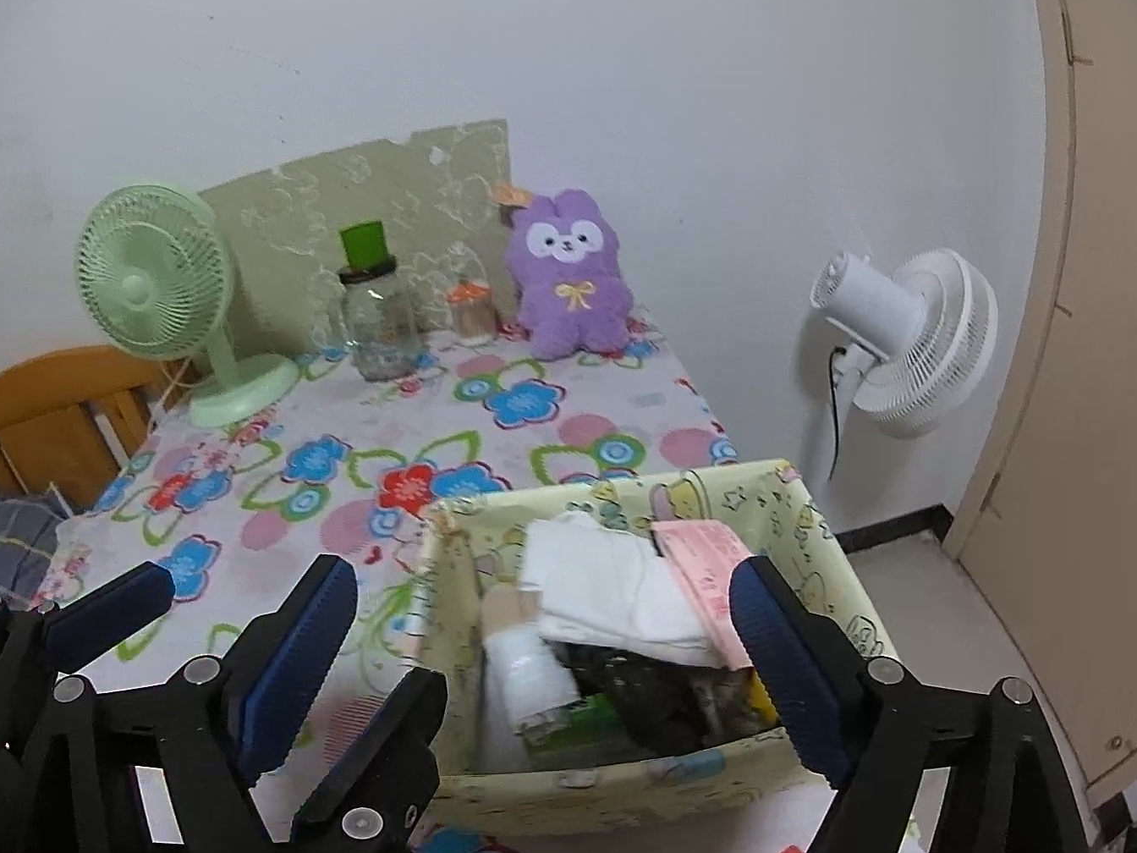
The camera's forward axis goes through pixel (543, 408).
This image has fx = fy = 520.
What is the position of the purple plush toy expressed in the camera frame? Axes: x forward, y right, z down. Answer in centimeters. (59.4, 2.4, -20.6)
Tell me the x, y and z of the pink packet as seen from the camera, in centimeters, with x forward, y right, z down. (22.6, 7.4, 6.0)
